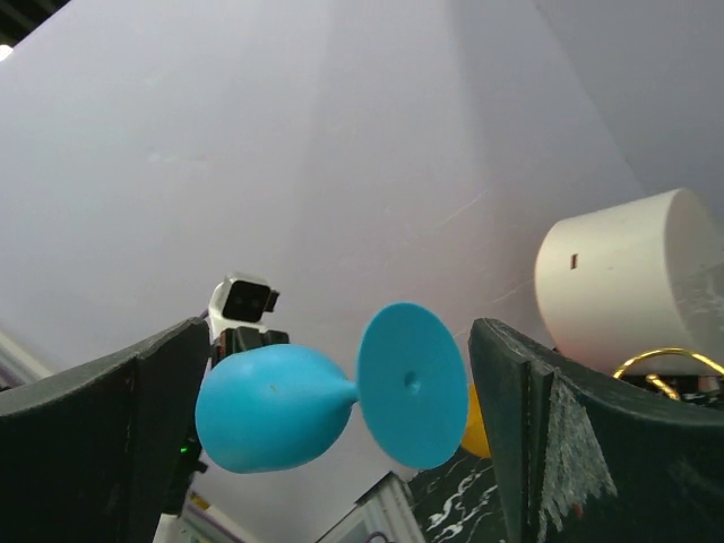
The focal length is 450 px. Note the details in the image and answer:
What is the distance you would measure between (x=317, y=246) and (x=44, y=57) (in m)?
0.475

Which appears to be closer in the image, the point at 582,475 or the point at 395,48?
the point at 582,475

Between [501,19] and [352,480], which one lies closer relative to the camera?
[501,19]

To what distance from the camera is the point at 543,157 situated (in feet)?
2.663

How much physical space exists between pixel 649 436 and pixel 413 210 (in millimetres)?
734

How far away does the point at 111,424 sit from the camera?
8.8 centimetres

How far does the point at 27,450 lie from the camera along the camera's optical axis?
6.6 cm

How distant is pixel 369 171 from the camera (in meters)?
0.750

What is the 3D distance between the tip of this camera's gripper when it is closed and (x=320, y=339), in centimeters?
64.9

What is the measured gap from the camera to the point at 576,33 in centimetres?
74.2

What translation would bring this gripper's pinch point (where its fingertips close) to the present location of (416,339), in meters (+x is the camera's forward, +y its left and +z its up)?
(0.053, -0.033, -0.012)

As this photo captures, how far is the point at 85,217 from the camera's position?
0.675 m

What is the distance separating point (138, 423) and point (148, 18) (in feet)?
2.385

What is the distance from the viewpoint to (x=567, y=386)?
8.6 centimetres

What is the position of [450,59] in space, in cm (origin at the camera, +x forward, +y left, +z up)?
(74.4, -14.8, 36.4)

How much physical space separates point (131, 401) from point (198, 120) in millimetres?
674

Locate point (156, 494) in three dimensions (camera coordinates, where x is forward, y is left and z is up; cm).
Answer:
(10.8, 5.1, -5.4)

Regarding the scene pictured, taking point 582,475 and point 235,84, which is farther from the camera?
point 235,84

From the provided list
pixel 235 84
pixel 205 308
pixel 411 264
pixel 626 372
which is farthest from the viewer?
pixel 411 264

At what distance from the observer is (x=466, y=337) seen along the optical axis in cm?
84.7

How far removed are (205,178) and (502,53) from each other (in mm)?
544

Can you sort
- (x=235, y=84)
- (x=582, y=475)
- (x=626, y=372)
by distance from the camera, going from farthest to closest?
(x=235, y=84) → (x=626, y=372) → (x=582, y=475)

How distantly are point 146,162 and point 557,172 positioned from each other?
708 millimetres

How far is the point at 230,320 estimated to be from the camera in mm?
421

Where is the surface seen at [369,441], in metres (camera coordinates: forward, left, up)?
(0.848, -0.012, -0.317)

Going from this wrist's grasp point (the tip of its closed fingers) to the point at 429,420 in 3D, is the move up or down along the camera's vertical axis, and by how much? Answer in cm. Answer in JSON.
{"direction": "down", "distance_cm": 4.7}

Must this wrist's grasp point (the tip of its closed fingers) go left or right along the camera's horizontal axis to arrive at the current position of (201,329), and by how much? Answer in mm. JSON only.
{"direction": "left", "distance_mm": 43}
